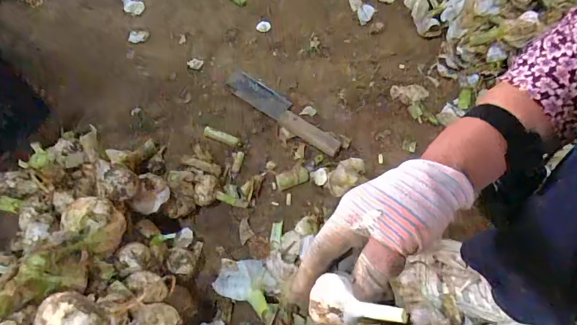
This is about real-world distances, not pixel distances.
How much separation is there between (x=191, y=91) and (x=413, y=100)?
0.39m

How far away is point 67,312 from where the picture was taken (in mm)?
316

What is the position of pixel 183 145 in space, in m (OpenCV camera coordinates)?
(-0.172, -0.028, 0.599)

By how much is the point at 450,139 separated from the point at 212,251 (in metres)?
0.37

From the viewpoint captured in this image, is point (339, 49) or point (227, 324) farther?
point (339, 49)

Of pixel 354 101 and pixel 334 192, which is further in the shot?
pixel 354 101

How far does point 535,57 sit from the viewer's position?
0.32 metres

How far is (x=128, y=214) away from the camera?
1.573 ft

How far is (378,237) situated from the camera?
27.4 centimetres

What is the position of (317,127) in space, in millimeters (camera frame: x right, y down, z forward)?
(49, -59, 616)

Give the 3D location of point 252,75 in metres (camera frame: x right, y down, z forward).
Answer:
(-0.065, -0.158, 0.656)

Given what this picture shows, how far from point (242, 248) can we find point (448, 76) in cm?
48.3

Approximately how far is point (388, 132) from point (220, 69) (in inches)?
12.45

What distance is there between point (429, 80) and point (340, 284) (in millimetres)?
505

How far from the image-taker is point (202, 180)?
0.54 m

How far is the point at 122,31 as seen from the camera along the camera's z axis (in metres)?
0.68

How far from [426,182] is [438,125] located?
1.244 feet

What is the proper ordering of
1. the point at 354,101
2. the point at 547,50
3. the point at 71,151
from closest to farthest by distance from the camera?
the point at 547,50, the point at 71,151, the point at 354,101

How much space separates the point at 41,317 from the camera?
0.32 m

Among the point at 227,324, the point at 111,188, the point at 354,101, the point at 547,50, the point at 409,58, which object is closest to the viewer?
the point at 547,50

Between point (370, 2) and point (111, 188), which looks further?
point (370, 2)

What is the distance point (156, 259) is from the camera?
0.48 meters

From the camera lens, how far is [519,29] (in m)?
0.57
